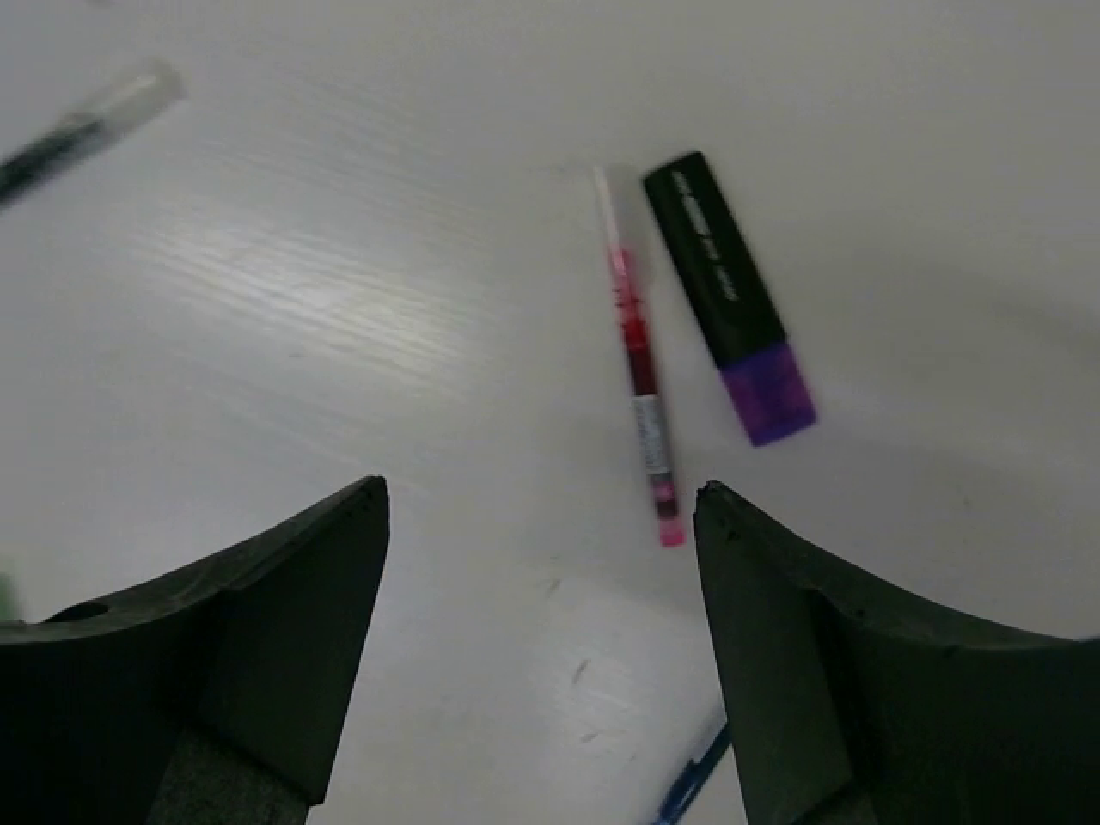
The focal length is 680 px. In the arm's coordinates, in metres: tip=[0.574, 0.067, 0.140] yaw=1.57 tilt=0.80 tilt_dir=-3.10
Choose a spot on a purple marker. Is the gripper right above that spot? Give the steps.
Purple marker: at (727, 293)
Going straight down, the gripper lands at: (564, 437)
Gap right in the picture ≈ 0.057 m
Gap up in the picture ≈ 0.052 m
Picture right, in the arm's axes = (cos(yaw), sin(yaw)) = (cos(1.57), sin(1.57)) = (0.001, 1.000)
Picture up, in the arm's axes = (-sin(yaw), cos(yaw)) = (-1.000, 0.001)
Move = gap right × picture right + gap up × picture up = 0.057 × (0.001, 1.000) + 0.052 × (-1.000, 0.001) = (-0.052, 0.057) m
Target = tip + move = (0.574, 0.067) + (-0.052, 0.057) = (0.522, 0.124) m
Distance to move = √((-0.052)² + 0.057²) = 0.077 m
Lined up (within 0.02 m)? 0.077 ≥ 0.02, so no
